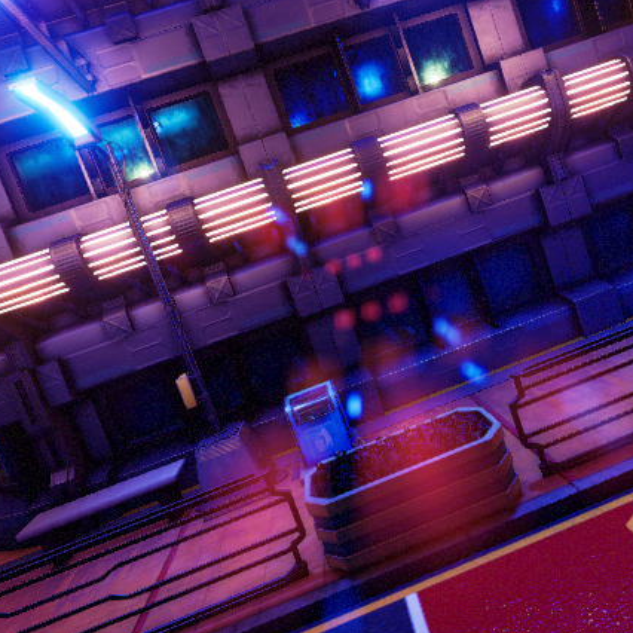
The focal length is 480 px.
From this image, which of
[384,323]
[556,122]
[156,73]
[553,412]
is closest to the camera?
[553,412]

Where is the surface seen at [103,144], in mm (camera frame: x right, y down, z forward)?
(-3923, -3230, 9051)

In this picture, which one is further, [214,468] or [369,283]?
[369,283]

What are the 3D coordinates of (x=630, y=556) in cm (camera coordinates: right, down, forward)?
(278, 210, 410)

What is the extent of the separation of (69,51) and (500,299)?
345 inches

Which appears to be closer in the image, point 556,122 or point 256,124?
point 556,122

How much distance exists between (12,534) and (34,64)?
323 inches

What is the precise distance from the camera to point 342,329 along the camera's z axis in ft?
30.3

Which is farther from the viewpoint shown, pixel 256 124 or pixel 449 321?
pixel 449 321

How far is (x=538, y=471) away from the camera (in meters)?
5.44

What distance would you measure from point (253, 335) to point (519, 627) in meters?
6.51

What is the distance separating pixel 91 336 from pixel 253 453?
3584mm

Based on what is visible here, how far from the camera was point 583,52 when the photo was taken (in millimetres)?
8226

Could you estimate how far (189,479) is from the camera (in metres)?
9.13

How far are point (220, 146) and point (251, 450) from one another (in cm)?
557

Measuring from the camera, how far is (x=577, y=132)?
8.50 m

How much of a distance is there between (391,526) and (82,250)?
612cm

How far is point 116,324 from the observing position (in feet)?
28.4

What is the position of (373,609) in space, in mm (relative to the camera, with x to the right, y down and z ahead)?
(579, 2813, 4784)

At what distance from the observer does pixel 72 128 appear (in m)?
6.55

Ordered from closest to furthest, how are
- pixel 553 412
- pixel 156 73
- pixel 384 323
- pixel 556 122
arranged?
pixel 553 412 → pixel 556 122 → pixel 156 73 → pixel 384 323

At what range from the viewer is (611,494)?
487cm

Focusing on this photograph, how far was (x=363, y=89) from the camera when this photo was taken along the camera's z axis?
8.96 m
